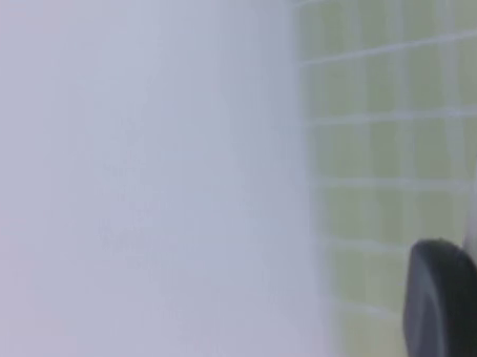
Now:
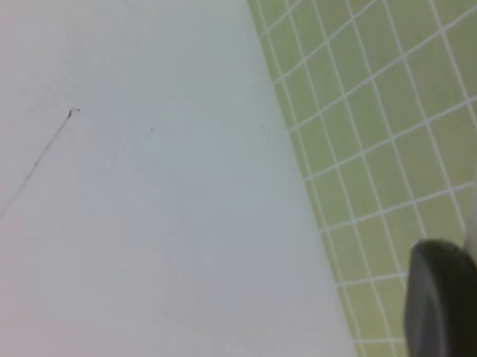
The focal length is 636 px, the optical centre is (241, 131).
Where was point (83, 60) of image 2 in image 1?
out of view
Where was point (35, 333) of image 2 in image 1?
[50, 153]
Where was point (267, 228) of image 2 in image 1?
[310, 100]
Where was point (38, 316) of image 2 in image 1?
[57, 136]
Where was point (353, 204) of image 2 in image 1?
[421, 92]
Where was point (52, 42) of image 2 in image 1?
out of view
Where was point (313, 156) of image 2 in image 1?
[384, 32]
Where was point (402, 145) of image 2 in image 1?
out of view
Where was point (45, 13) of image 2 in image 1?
out of view
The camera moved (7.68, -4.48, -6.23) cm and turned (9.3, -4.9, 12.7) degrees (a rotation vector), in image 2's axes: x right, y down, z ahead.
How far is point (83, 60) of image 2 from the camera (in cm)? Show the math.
In image 1: out of view, so can't triangulate
Estimated depth ≈ 54.4 cm
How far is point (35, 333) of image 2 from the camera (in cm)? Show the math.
In image 1: (50, 153)
Lens distortion: small
With the camera's turn undone = (50, 153) rotated by (-9.3, 4.9, -12.7) degrees = (125, 291)
Parallax in x = 125 - 35 = 90 px
Pixels from centre = 125 - 241 = -116 px
Depth = (focal length · move right - pixels from centre · move ahead) / parallax = (636 · 7.68 - (-116) · (-6.23)) / 90 = (4884.48 - 722.68) / 90 = 4161.8 / 90 = 46.2 cm
